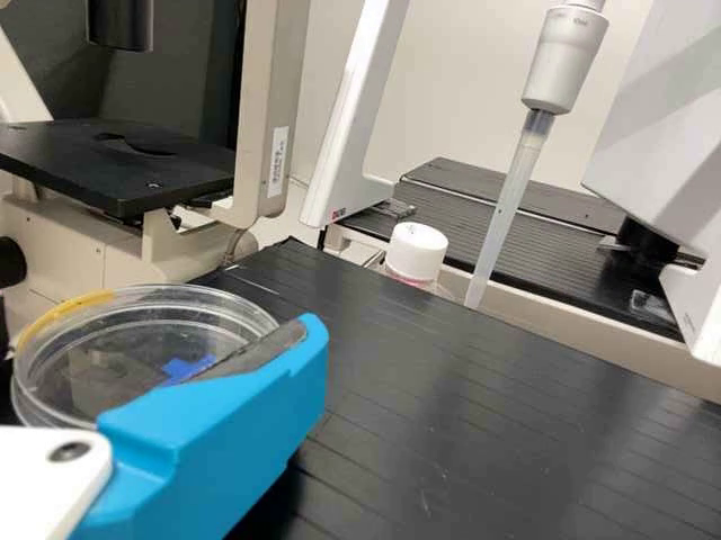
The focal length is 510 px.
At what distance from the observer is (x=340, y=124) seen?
0.37 meters

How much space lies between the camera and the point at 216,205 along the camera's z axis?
1.198ft

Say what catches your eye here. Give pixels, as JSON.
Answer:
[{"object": "clear petri dish", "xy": [101, 354]}]

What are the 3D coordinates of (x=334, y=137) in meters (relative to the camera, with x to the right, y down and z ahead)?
(-0.019, -0.097, 0.373)

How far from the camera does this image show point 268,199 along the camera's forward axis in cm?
36.5

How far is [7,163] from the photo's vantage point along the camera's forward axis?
349 millimetres

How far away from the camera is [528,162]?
337 millimetres

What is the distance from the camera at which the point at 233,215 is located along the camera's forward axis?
0.36 meters

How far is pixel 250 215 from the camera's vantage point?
1.171 feet

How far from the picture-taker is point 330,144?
37.4 cm
